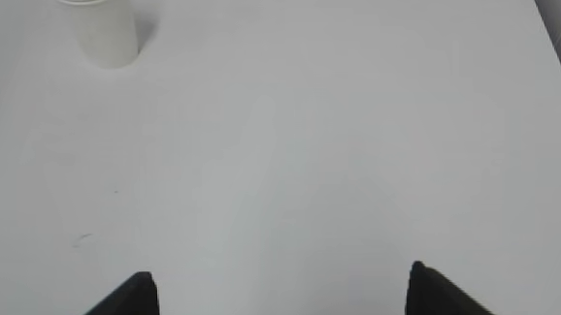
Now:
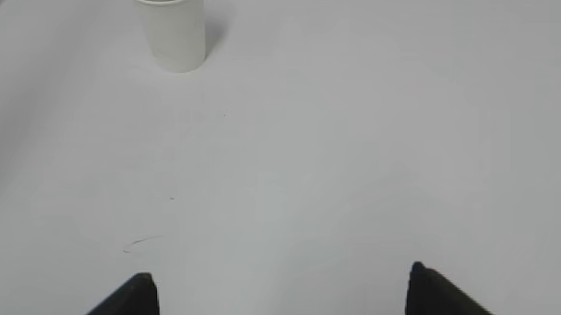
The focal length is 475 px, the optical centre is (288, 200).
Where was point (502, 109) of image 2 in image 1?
[424, 80]
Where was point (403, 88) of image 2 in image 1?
[332, 68]
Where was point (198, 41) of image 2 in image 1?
[129, 36]
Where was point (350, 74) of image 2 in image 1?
[282, 57]
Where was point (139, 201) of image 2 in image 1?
[84, 198]
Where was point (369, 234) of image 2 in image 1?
[308, 208]
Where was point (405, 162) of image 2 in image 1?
[337, 138]
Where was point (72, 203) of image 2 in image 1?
[17, 207]
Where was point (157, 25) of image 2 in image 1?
[85, 24]
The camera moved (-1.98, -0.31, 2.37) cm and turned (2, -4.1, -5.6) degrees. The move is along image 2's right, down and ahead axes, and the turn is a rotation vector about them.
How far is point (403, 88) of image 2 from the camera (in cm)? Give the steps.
In image 1: (332, 68)
Lens distortion: small
Corrected for the turn = (332, 68) rotated by (-2, 4.1, 5.6) degrees = (378, 91)
Disparity in x = 378 - 403 = -25 px
Pixels from centre = 378 - 288 = 90 px
Depth = (focal length × move right - pixels from centre × move ahead) / disparity = (475 × (-1.98) - 90 × 2.37) / (-25) = (-940.5 - 213.3) / (-25) = -1153.8 / (-25) = 46.2 cm
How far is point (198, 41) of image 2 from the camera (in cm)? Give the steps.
In image 1: (129, 36)
Lens distortion: small
Corrected for the turn = (129, 36) rotated by (-2, 4.1, 5.6) degrees = (183, 45)
Disparity in x = 183 - 198 = -15 px
Pixels from centre = 183 - 288 = -105 px
Depth = (focal length × move right - pixels from centre × move ahead) / disparity = (475 × (-1.98) - (-105) × 2.37) / (-15) = (-940.5 - (-248.85)) / (-15) = -691.65 / (-15) = 46.1 cm
